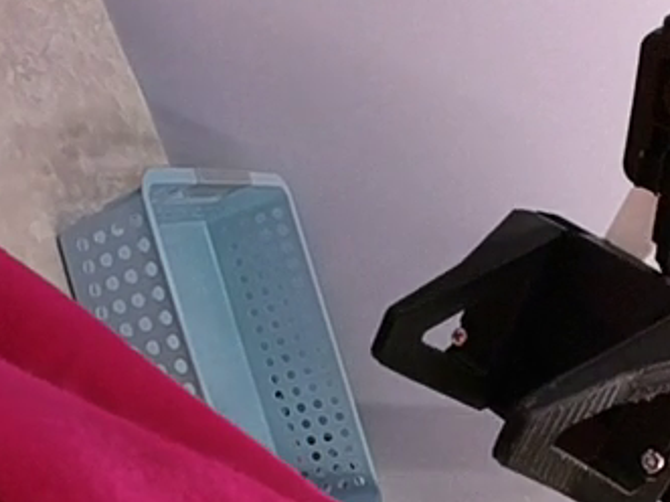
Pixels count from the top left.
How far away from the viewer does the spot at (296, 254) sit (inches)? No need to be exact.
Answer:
approximately 23 inches
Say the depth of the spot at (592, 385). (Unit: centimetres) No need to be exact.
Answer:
approximately 15 centimetres
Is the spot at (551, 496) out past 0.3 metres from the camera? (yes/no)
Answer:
yes
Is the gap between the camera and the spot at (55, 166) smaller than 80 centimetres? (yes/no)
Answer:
yes
